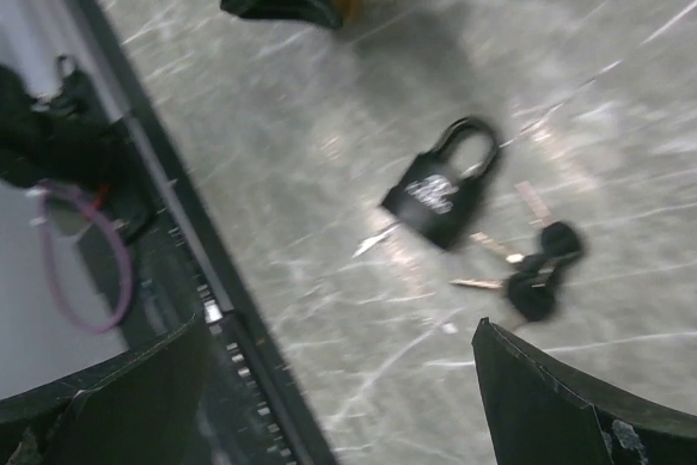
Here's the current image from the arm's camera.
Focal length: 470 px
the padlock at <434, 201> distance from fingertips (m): 0.183
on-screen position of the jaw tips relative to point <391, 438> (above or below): above
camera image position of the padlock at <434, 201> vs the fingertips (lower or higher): higher
